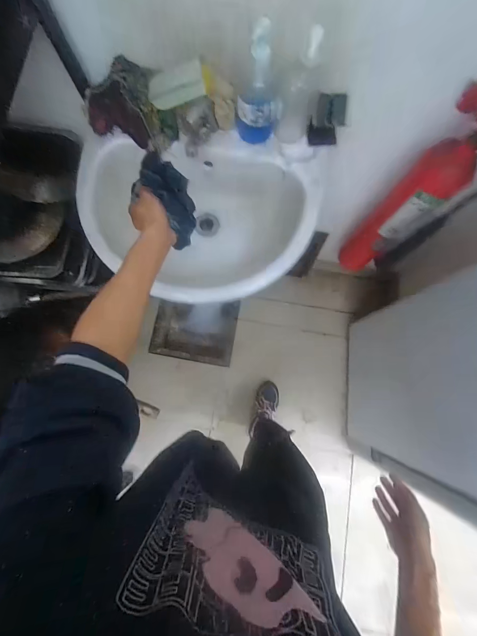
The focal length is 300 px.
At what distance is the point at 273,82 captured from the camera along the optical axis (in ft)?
1.687

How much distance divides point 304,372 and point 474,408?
721 millimetres

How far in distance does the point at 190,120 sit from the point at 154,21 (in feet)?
0.577

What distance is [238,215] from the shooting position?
0.778 m

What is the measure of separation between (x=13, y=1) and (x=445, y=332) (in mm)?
1035

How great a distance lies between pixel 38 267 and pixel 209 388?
78.7 cm

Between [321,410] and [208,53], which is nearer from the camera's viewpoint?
[208,53]

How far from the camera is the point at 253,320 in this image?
138.6 centimetres

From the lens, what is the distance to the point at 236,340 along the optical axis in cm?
137.3

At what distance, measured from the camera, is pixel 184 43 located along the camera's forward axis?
21.58 inches

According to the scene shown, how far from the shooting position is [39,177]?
74.5 centimetres

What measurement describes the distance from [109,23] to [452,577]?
79.73 inches

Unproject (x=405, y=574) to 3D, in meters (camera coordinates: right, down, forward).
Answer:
(0.242, 0.373, 0.440)

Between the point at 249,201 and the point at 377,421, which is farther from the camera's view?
the point at 377,421

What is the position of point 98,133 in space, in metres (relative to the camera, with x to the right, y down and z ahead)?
(-0.287, -0.378, 0.618)

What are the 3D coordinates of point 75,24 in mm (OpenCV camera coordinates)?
(-297, -536, 551)

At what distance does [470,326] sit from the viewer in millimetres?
708

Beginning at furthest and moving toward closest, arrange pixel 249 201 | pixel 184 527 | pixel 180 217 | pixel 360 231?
pixel 360 231, pixel 249 201, pixel 180 217, pixel 184 527

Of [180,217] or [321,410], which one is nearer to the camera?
[180,217]

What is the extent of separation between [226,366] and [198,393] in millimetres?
168

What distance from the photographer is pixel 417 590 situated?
0.421 m

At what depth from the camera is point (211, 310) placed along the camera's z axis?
1.617m

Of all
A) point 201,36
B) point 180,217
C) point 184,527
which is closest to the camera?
point 184,527
